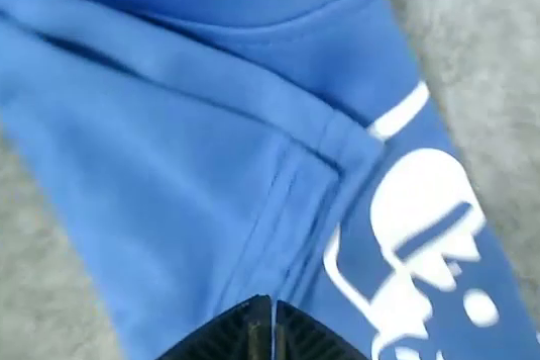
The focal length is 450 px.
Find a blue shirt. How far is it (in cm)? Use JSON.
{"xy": [164, 186], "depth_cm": 14.7}
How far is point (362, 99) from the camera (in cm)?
14.1
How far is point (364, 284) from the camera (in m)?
0.16
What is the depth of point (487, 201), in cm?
15.8
